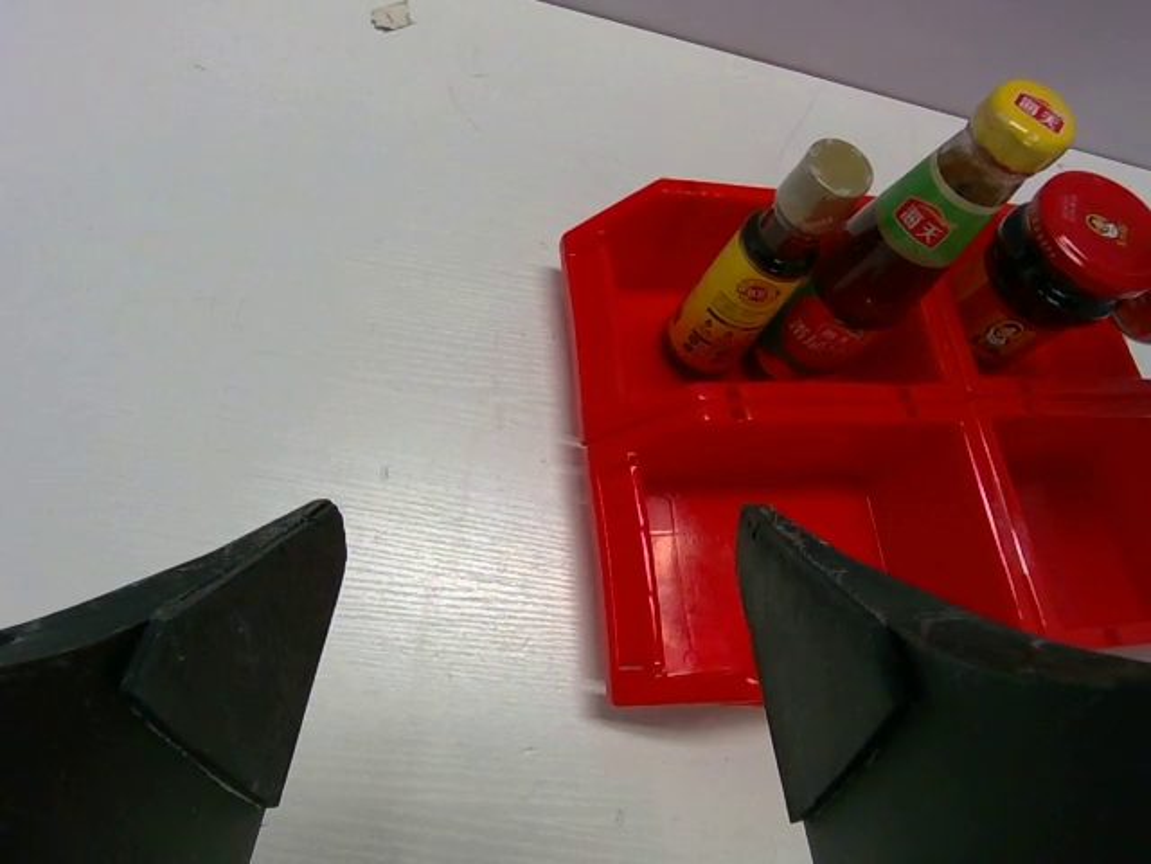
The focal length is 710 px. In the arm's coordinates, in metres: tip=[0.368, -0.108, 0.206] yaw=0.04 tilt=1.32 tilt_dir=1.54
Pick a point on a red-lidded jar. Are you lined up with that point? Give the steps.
Red-lidded jar: pixel (1069, 252)
Spot straight below the gripper: (450, 643)
Gap right in the picture ≈ 0.241 m
Gap up in the picture ≈ 0.150 m
Picture right, in the arm's axes = (cos(yaw), sin(yaw)) = (cos(0.04), sin(0.04)) = (0.999, 0.040)
Picture up, in the arm's axes = (-sin(yaw), cos(yaw)) = (-0.040, 0.999)
Move = gap right * picture right + gap up * picture up = 0.241 * (0.999, 0.040) + 0.150 * (-0.040, 0.999) = (0.235, 0.159) m
New position = tip + move = (0.368, -0.108) + (0.235, 0.159) = (0.603, 0.051) m
Length of the move = sqrt(0.235^2 + 0.159^2) = 0.284 m
Lined up (within 0.02 m)? 0.284 >= 0.02, so no
